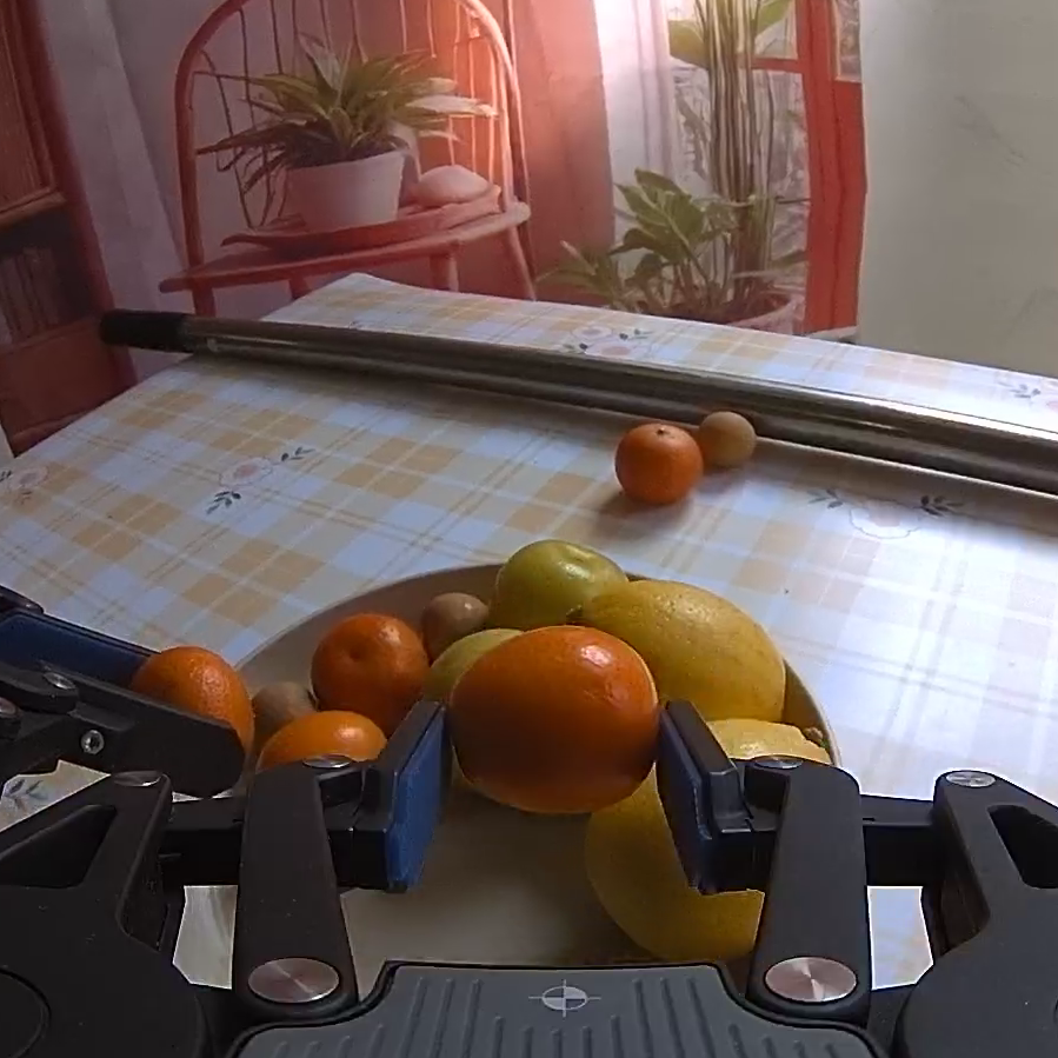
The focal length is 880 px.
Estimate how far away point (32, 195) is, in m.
0.856
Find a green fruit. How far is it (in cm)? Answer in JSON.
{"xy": [545, 578], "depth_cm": 27.1}
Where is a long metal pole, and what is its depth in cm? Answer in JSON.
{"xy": [990, 451], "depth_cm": 35.3}
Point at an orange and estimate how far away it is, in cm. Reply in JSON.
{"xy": [558, 711], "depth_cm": 13.3}
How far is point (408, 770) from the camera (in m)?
0.110
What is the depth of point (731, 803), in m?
0.102
